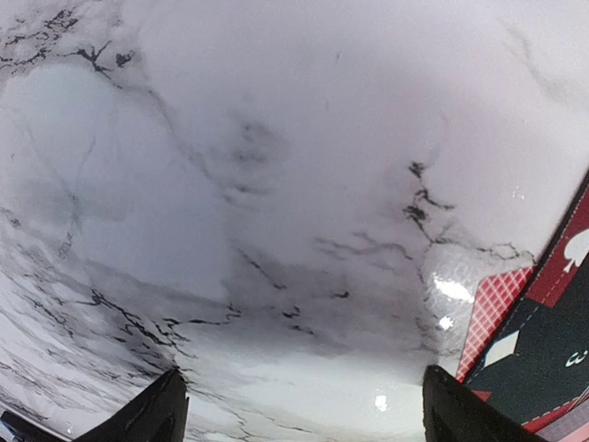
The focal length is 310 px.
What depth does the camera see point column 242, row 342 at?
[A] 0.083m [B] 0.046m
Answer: [A] 0.083m
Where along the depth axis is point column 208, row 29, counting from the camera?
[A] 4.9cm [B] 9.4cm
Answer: [A] 4.9cm
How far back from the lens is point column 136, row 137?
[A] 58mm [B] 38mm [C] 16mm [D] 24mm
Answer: [A] 58mm
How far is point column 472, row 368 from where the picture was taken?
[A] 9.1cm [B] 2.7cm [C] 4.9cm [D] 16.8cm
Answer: [A] 9.1cm
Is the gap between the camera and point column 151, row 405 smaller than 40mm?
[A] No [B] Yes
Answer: [A] No
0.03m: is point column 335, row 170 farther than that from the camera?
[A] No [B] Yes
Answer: [B] Yes
